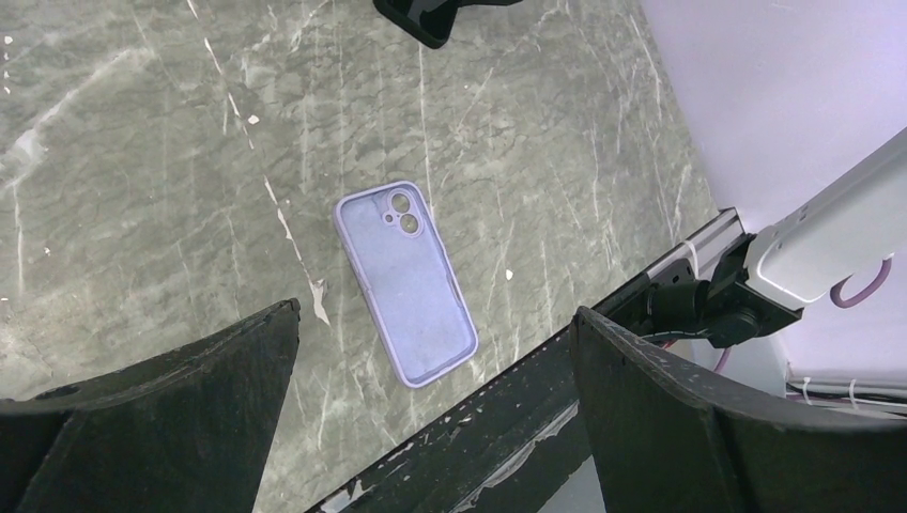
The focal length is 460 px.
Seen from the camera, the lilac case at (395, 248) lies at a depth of 36.0 cm.
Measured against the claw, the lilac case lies left.
